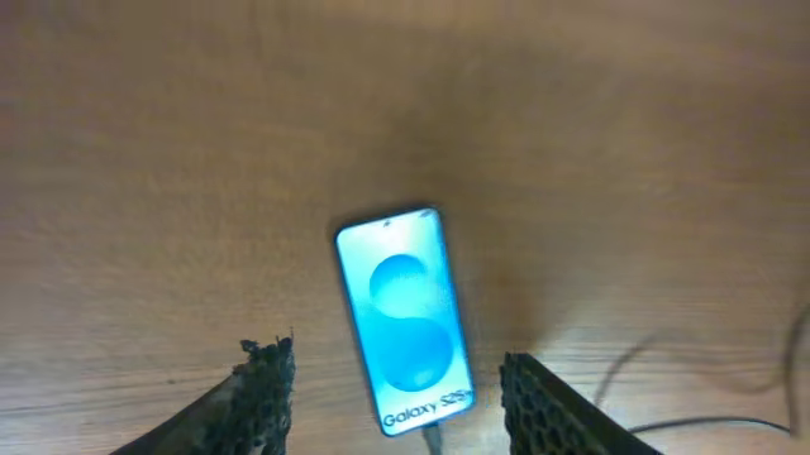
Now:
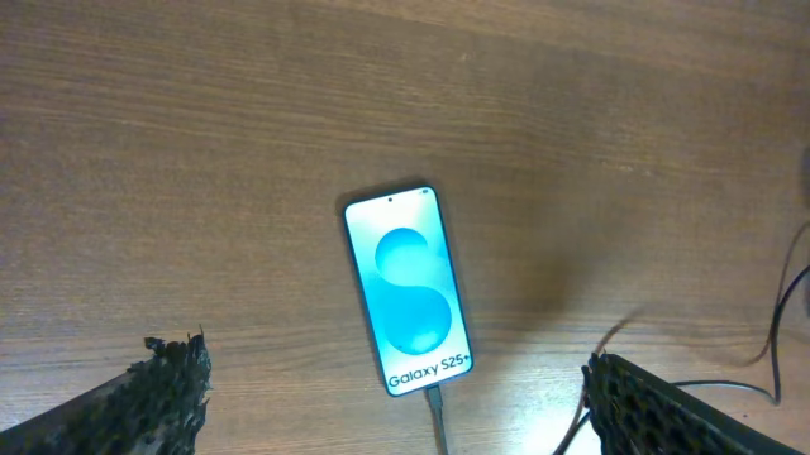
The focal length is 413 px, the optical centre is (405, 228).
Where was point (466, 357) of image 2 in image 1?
[467, 392]
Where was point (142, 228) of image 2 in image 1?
[107, 257]
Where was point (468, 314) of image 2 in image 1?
[471, 345]
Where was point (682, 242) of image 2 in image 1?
[698, 263]
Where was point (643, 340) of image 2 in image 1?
[655, 369]
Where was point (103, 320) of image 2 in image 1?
[62, 361]
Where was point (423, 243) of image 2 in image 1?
[422, 270]
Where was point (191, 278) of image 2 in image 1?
[164, 313]
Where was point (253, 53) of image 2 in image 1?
[234, 60]
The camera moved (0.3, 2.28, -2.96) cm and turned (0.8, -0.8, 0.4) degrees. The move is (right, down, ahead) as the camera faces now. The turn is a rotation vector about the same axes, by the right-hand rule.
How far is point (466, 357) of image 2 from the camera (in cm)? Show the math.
Same point in image 1: (467, 392)
Lens distortion: small
Corrected for the turn = (467, 392) rotated by (-0.8, 0.8, -0.4) degrees = (474, 399)
Disparity in y = 399 - 357 = 42 px
Pixels from centre = 399 - 228 = 171 px
Depth = (focal length * move down - pixels from centre * move ahead) / disparity = (413 * 2.28 - 171 * (-2.96)) / 42 = (941.64 - (-506.16)) / 42 = 1447.8 / 42 = 34.5 cm
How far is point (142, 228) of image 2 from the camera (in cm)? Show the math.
Same point in image 1: (107, 257)
Lens distortion: small
Corrected for the turn = (107, 257) rotated by (-0.8, 0.8, -0.4) degrees = (116, 265)
Disparity in y = 265 - 228 = 37 px
Pixels from centre = 265 - 228 = 37 px
Depth = (focal length * move down - pixels from centre * move ahead) / disparity = (413 * 2.28 - 37 * (-2.96)) / 37 = (941.64 - (-109.52)) / 37 = 1051.16 / 37 = 28.4 cm
